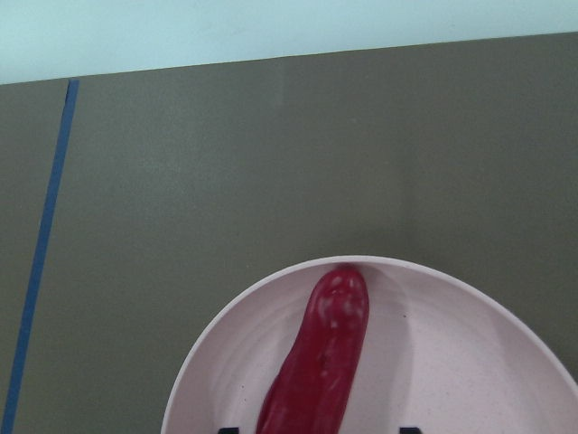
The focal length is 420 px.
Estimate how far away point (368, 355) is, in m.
0.215
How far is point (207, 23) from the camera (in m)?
0.418
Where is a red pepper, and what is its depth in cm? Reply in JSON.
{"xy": [305, 400], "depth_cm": 19.4}
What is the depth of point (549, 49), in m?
0.224
